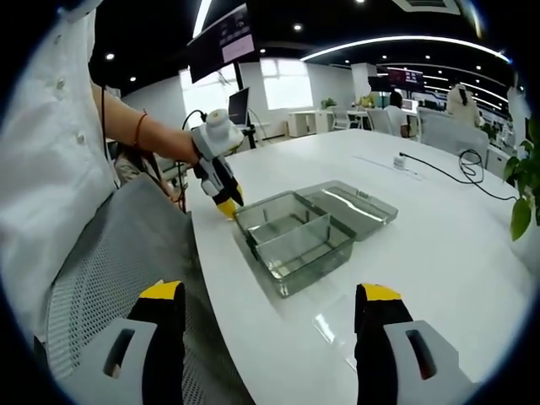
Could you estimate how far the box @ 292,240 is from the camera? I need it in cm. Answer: The box @ 292,240 sits about 22.9 cm away.
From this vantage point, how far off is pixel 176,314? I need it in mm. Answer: Looks like 99 mm.
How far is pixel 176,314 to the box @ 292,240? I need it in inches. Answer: They're about 6.5 in apart.
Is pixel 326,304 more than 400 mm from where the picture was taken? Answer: No
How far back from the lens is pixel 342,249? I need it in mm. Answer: 198 mm.
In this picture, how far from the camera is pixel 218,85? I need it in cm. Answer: Estimated at 397.8 cm.
